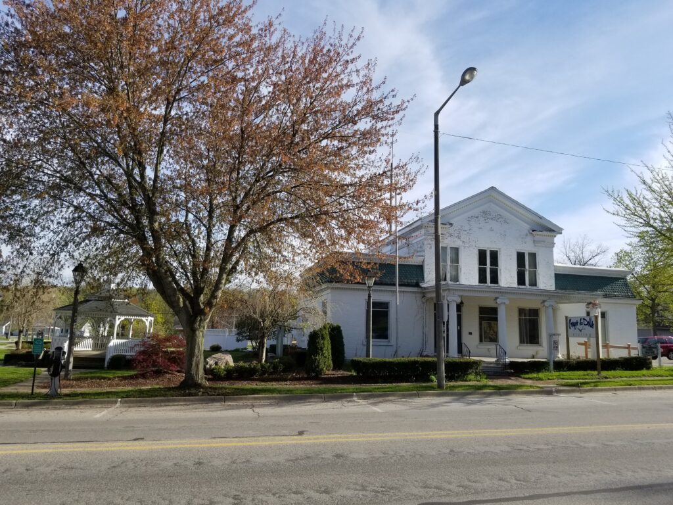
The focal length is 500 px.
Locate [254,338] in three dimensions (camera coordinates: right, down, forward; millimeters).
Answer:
(-4620, 4841, 28047)

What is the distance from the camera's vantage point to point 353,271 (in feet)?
47.2

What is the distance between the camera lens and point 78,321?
3231cm

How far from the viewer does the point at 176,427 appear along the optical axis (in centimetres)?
895

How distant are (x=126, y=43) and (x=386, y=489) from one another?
444 inches

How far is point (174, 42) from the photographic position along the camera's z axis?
12461mm

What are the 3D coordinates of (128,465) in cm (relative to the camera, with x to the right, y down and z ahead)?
(-254, 260, 612)

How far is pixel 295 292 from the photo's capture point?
21.7m

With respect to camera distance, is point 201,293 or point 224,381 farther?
point 224,381

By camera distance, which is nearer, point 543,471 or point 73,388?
point 543,471

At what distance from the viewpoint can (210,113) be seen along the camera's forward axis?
12.7 metres

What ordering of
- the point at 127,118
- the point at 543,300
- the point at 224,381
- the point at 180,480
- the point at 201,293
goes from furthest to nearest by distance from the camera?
the point at 543,300 > the point at 224,381 > the point at 201,293 > the point at 127,118 > the point at 180,480

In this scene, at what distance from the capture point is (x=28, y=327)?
51.8 metres

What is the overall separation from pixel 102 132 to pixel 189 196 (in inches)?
110

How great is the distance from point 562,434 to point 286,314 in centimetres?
1540

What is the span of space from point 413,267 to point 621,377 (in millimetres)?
10578

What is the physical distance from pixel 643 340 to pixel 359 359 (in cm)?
2835

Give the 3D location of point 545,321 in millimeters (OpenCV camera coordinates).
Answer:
(11096, 3652, 26625)

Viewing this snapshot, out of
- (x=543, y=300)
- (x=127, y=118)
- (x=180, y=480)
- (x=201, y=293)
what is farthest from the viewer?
(x=543, y=300)

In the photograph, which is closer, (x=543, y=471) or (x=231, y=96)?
(x=543, y=471)

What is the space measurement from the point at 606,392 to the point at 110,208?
1594 cm

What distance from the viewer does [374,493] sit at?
5.14 meters

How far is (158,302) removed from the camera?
1801 inches
